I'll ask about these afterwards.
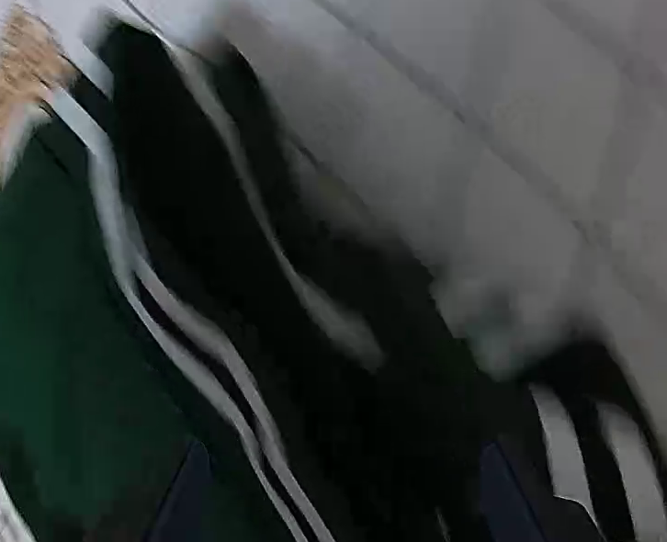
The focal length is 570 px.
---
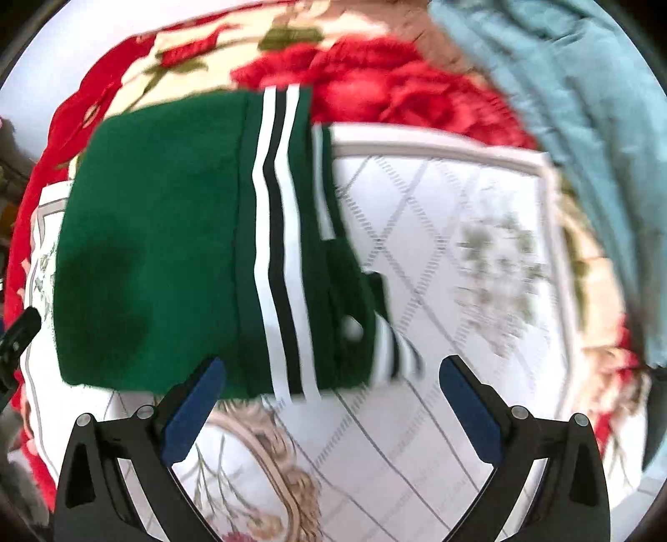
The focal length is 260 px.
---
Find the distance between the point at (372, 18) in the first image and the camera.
23.2 cm

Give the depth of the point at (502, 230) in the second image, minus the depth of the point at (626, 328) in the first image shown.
5.6 cm

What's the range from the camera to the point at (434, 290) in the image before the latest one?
24.3 cm

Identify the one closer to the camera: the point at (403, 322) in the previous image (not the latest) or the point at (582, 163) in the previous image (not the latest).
the point at (582, 163) in the previous image (not the latest)

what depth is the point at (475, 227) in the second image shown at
25.8 cm

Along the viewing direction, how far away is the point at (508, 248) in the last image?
25.8 cm

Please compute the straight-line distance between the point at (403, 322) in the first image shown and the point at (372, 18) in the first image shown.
13.6 cm

